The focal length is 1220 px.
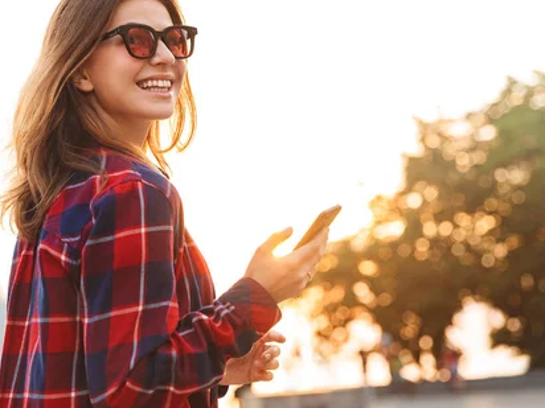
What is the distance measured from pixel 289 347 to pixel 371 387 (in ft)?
13.5

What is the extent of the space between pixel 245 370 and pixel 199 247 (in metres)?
0.41

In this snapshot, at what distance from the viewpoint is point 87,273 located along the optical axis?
1814mm

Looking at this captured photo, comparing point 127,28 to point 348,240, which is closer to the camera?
point 127,28

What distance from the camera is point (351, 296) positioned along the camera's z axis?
3459cm

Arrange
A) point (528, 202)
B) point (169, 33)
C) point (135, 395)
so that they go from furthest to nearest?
point (528, 202), point (169, 33), point (135, 395)

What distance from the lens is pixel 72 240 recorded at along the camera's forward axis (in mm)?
1857

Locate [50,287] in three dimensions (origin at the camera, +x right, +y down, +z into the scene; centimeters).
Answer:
(-34, 13, 188)

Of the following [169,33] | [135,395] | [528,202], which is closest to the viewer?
[135,395]

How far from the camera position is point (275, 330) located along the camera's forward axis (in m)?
2.21

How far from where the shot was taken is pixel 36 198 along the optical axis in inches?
79.6

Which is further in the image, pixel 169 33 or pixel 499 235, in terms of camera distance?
pixel 499 235

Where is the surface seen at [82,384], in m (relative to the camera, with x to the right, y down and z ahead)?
(-0.29, 0.28, 1.86)

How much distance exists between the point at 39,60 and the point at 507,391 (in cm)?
2887

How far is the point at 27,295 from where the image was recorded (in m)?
2.01

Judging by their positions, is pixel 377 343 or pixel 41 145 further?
pixel 377 343

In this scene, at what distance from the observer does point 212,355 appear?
1.87 m

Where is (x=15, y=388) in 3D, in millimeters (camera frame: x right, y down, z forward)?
(-415, 299, 1958)

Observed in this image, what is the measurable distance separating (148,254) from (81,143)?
12.9 inches

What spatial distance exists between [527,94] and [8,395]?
33.7 m

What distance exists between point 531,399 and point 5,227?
24.2 m

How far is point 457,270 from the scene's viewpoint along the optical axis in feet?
111

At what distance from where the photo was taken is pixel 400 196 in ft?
112
